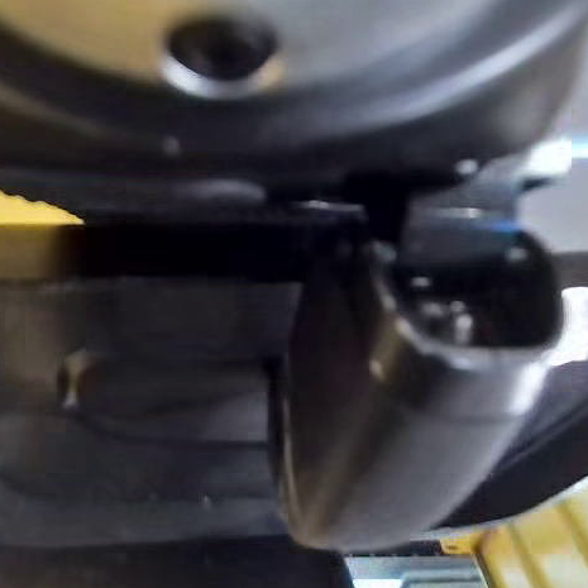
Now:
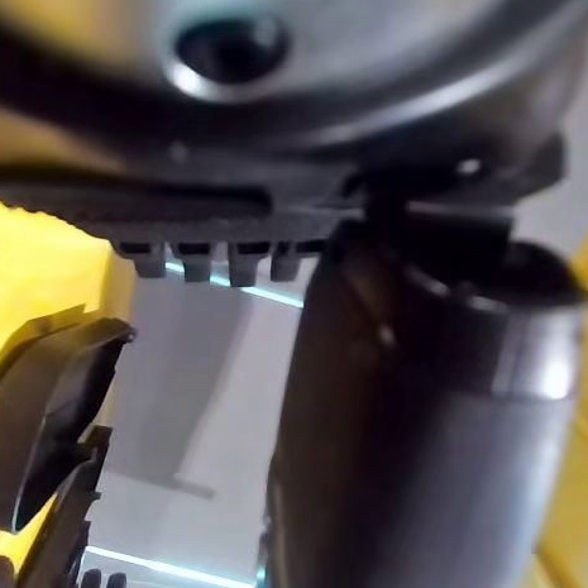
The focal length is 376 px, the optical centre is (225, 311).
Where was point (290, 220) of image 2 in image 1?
on the gripper
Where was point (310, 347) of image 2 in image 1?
on the gripper
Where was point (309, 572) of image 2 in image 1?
on the gripper
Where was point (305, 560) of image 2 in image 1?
on the gripper
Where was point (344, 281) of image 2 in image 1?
on the gripper
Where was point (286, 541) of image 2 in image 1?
on the gripper
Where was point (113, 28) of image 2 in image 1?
moved
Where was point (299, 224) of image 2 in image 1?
on the gripper
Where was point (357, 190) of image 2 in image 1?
on the gripper
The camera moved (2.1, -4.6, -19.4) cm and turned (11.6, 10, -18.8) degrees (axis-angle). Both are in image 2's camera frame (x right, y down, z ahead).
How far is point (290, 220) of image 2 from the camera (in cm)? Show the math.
Match in image 1: it moves with the camera, so can't triangulate
Estimated depth: about 6.5 cm
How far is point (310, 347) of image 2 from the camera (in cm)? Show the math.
Match in image 1: it moves with the camera, so can't triangulate
Estimated depth: about 6.3 cm
